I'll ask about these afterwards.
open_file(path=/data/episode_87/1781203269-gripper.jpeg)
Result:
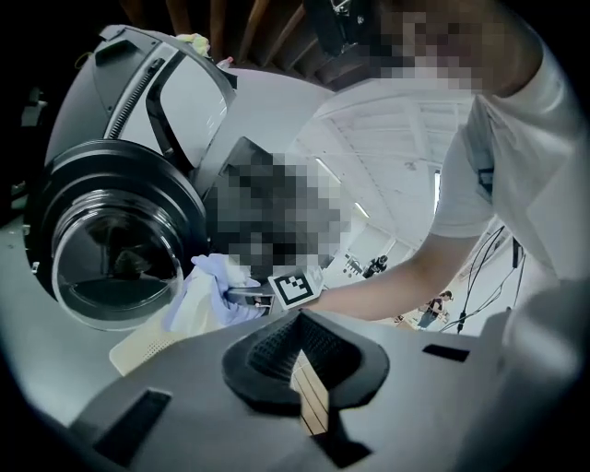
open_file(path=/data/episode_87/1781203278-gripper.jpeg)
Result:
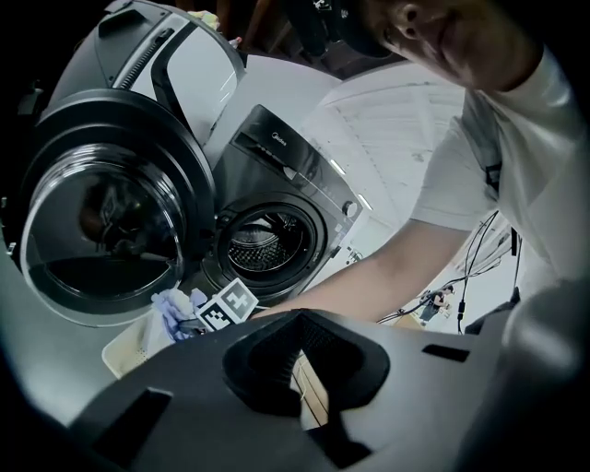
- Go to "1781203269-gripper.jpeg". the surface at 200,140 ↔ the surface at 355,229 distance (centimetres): 609
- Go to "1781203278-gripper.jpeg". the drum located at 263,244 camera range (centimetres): 98
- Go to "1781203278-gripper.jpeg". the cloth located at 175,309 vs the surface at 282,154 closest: cloth located at 175,309
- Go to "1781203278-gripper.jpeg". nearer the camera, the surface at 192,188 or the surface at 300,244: surface at 192,188
